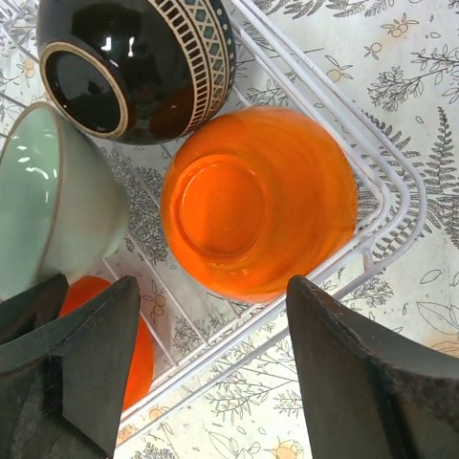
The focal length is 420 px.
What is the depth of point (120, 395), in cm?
12.1
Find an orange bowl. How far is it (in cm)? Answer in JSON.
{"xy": [259, 203], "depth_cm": 19.5}
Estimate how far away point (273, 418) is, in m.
0.279
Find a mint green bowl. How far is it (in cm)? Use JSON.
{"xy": [56, 220], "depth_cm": 20.8}
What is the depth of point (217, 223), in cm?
20.4
